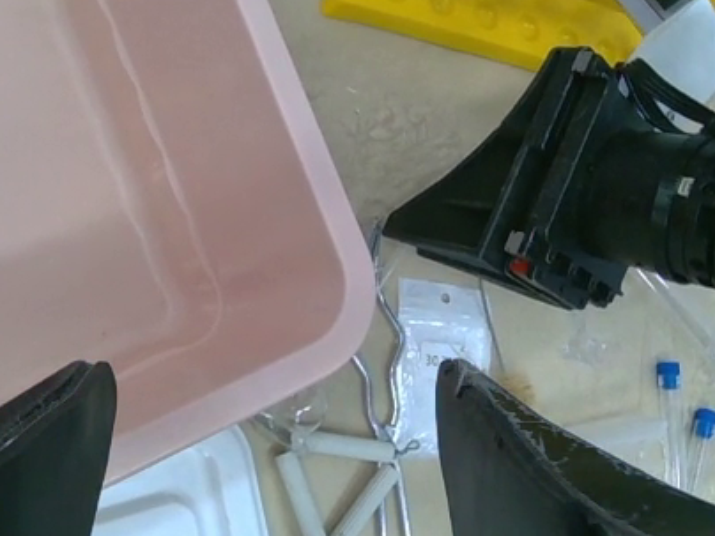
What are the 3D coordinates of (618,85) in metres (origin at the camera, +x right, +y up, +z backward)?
(0.106, 0.075, -0.315)

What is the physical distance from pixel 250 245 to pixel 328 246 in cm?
5.2

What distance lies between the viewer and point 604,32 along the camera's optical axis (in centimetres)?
49.1

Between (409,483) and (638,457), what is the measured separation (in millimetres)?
165

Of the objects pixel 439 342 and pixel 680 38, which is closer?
pixel 680 38

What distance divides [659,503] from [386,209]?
1.136ft

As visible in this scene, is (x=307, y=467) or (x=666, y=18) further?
(x=307, y=467)

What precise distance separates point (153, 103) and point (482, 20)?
0.23 metres

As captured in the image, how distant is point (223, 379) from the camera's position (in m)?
0.23

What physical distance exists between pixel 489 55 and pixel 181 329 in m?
0.25

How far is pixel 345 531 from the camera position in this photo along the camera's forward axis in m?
0.38

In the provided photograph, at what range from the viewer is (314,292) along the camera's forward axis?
0.25m

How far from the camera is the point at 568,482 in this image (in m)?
0.09

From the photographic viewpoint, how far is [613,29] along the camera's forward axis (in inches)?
19.35

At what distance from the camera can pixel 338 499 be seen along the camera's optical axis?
386 mm

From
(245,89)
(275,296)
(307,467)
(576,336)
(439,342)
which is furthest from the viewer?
(576,336)

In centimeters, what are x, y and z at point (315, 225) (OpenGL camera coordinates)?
(-1.4, 1.4, -24.5)

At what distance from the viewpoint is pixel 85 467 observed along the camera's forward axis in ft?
0.42

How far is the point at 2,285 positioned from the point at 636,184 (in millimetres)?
265

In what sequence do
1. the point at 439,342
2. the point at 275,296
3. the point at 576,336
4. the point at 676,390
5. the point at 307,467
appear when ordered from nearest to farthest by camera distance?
the point at 275,296 → the point at 307,467 → the point at 439,342 → the point at 576,336 → the point at 676,390

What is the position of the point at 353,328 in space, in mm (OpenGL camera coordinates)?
(-2, -19, -239)

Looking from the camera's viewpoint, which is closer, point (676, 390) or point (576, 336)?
point (576, 336)

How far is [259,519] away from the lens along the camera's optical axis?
35.5 cm
